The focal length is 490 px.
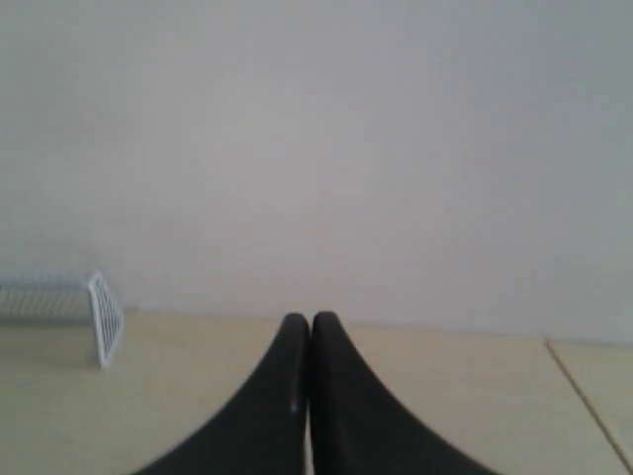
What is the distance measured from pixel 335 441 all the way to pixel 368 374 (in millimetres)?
22

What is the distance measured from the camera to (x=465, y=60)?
53.7 cm

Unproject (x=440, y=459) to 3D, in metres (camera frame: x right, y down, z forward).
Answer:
(0.016, 0.031, 0.062)

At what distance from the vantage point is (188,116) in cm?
57.2

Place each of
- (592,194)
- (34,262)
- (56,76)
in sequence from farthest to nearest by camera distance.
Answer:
(34,262) → (592,194) → (56,76)

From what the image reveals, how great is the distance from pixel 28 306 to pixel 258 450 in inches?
27.91

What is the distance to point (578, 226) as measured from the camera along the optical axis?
2.032ft

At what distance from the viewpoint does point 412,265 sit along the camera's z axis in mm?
652

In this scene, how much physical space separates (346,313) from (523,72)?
0.380 meters

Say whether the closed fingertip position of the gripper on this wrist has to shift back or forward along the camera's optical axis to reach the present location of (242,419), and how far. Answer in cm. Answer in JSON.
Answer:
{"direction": "back", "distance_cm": 4.8}

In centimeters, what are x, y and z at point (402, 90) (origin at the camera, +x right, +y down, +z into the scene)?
(9.8, -14.4, 55.3)

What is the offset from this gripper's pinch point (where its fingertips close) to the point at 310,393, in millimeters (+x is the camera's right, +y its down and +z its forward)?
(0, 2, -25)

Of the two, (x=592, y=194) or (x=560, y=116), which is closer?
(x=560, y=116)

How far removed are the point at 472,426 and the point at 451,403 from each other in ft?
0.118

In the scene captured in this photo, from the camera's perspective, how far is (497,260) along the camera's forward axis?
0.646 meters

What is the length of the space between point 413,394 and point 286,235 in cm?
25.1

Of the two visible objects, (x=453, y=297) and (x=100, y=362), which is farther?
(x=453, y=297)

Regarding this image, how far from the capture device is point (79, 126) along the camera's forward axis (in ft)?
1.906

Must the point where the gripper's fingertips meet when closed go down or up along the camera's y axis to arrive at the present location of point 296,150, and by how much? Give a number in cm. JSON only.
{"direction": "up", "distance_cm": 11.2}

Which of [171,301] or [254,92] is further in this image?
[171,301]

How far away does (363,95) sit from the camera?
0.556 m

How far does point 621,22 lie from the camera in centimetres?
51.5

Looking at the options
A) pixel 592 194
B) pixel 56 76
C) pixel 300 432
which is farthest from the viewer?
pixel 592 194

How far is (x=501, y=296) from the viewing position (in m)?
0.671

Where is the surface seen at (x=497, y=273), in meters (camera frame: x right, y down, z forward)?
(0.243, 0.075, 0.655)

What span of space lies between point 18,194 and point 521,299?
2.214ft

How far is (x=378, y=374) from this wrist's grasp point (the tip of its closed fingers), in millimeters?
530
